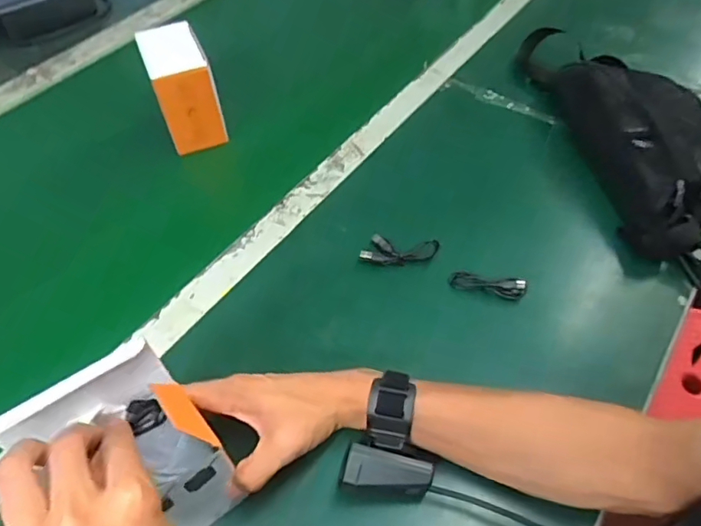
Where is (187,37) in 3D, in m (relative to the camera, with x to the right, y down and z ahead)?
(-0.187, -0.260, 0.654)

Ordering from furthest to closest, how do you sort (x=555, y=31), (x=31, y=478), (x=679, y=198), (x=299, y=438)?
(x=555, y=31), (x=679, y=198), (x=299, y=438), (x=31, y=478)

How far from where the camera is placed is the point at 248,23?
3.145ft

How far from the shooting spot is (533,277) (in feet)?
1.868

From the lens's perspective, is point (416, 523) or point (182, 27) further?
point (182, 27)

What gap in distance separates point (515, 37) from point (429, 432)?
0.587 metres

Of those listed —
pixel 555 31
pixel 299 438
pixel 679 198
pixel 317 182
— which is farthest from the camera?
pixel 555 31

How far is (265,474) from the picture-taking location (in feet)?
1.310

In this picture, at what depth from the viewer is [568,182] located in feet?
2.057

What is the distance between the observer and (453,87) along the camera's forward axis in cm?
74.1

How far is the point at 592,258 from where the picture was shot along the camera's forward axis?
22.60 inches

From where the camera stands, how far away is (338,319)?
54.7 centimetres

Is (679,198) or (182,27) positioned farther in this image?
(182,27)

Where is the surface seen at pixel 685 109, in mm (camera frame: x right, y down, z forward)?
(382, -176, 603)

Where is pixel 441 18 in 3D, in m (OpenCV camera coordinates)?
(0.167, -0.447, 0.996)

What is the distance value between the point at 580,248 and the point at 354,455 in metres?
0.333

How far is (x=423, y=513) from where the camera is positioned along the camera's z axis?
0.448 meters

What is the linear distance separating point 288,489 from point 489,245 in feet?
1.029

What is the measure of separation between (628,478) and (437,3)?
0.851m

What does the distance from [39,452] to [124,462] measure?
0.051 metres

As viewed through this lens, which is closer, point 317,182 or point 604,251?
point 604,251

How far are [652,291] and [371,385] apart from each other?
31.4cm

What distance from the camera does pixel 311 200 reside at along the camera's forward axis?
640mm
